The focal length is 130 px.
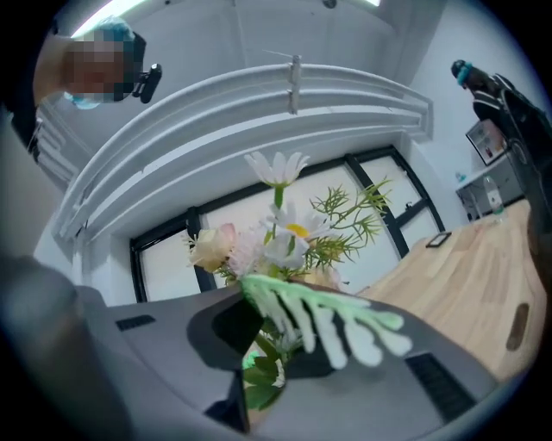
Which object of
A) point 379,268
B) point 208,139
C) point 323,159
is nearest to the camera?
point 208,139

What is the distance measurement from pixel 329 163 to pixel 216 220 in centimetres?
128.0

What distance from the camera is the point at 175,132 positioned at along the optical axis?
0.629 meters

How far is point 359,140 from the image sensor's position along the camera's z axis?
1.090 meters

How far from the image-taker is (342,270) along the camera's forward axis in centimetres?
96.8

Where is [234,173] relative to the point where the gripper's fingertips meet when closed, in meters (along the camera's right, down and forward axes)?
(-0.326, -0.400, 0.861)

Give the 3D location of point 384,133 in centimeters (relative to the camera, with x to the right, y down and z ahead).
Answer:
(121.5, -94.9, 107.0)

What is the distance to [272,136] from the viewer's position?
3.308 feet

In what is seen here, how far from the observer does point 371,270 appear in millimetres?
955

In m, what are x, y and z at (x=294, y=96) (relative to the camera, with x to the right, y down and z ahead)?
(0.122, -0.828, 0.698)

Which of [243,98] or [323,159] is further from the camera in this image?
[323,159]

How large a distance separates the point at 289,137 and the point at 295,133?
0.075 meters

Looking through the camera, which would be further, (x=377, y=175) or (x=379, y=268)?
(x=377, y=175)

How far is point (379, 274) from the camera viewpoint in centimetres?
93.7

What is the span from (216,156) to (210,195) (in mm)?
349

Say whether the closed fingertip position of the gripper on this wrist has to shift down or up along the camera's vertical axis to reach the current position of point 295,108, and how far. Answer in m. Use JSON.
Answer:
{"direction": "up", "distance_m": 0.847}

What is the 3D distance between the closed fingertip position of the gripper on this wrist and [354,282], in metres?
1.169

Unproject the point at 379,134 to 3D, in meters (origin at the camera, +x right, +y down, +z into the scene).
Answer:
(1.139, -0.917, 1.069)

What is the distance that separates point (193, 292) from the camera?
907 mm

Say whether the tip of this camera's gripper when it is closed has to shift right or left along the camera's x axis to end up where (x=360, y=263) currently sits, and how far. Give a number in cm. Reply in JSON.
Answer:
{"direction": "right", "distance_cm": 73.5}

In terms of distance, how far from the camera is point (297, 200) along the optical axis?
1177 mm

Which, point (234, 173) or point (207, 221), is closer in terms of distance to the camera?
point (234, 173)

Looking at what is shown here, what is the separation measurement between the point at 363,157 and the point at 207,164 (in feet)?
5.259

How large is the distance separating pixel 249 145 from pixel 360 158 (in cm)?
119.8

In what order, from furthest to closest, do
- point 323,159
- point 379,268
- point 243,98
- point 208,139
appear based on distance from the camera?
point 323,159
point 379,268
point 208,139
point 243,98

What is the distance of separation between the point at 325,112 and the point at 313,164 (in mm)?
504

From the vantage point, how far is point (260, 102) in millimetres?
697
